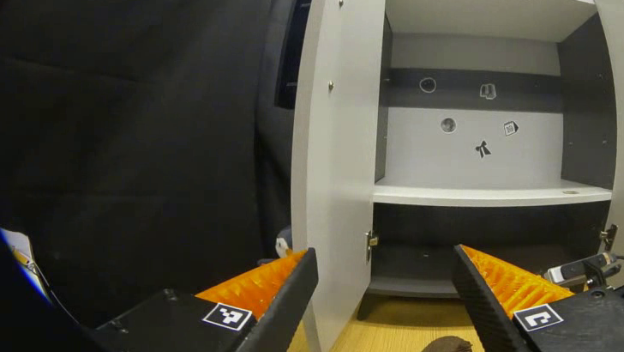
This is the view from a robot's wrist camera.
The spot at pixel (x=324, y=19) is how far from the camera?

0.184 m

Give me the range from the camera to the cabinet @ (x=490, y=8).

0.364 m

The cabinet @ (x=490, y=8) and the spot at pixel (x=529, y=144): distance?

0.399 m

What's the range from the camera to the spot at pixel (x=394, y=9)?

0.469 m

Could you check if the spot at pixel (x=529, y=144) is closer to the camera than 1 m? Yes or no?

yes

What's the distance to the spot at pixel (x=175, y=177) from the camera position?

0.723 m

